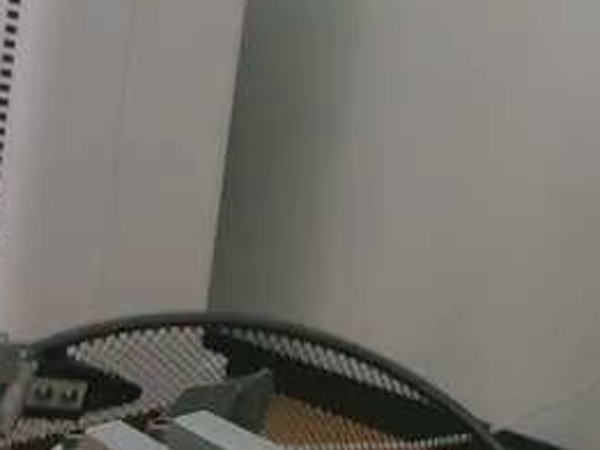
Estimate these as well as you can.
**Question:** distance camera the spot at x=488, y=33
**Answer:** 45 inches

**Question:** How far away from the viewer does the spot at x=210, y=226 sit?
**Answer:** 44 inches

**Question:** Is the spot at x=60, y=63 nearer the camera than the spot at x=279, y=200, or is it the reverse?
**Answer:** The spot at x=60, y=63

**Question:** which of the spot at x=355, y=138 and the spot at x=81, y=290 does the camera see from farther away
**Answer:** The spot at x=355, y=138

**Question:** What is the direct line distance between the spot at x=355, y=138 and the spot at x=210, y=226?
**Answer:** 11 inches

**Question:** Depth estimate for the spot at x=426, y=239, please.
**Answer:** 47 inches

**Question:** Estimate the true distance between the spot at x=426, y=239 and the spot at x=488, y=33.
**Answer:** 11 inches

